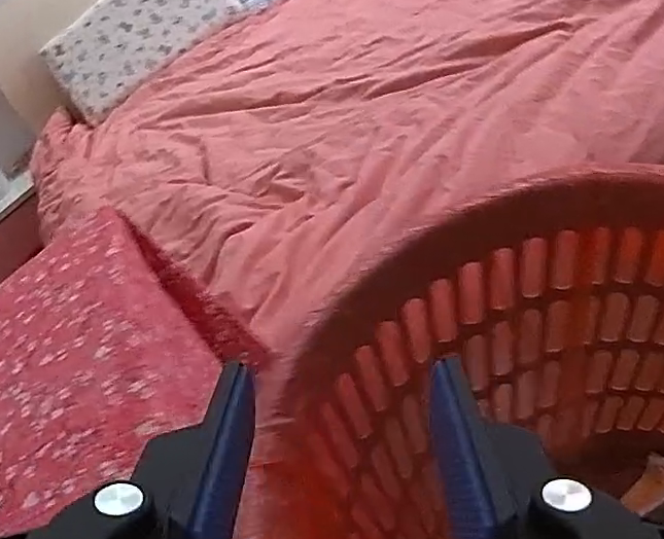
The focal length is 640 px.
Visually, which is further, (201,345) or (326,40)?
(326,40)

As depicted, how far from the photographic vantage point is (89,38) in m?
1.877

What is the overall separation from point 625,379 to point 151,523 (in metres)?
0.351

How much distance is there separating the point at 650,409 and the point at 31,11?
2.185 m

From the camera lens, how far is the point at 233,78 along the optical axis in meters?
1.573

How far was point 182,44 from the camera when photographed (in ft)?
6.291

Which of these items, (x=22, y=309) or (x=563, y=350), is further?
(x=22, y=309)

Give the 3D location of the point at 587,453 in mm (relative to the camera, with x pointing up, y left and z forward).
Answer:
(-129, -174, 401)

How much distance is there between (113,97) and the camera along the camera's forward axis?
1.885m

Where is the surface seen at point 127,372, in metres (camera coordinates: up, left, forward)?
(-0.059, 0.115, 0.342)

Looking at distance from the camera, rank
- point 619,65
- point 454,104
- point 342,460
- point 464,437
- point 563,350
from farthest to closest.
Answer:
point 454,104
point 619,65
point 563,350
point 342,460
point 464,437

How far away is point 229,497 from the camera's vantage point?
9.3 centimetres

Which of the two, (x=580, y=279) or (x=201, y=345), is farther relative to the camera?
(x=201, y=345)

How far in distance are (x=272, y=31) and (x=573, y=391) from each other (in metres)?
1.559

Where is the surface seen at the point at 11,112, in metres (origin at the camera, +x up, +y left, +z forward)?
(0.550, 1.168, 2.050)

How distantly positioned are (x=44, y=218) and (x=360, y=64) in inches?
35.18

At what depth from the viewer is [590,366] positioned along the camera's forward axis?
363 mm

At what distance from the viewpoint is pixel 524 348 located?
0.361 metres

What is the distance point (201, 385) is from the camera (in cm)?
33.8

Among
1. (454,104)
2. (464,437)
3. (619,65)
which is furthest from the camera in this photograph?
(454,104)

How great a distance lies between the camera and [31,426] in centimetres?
34.9

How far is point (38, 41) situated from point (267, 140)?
1.297m

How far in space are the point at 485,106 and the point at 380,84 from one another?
0.310 meters
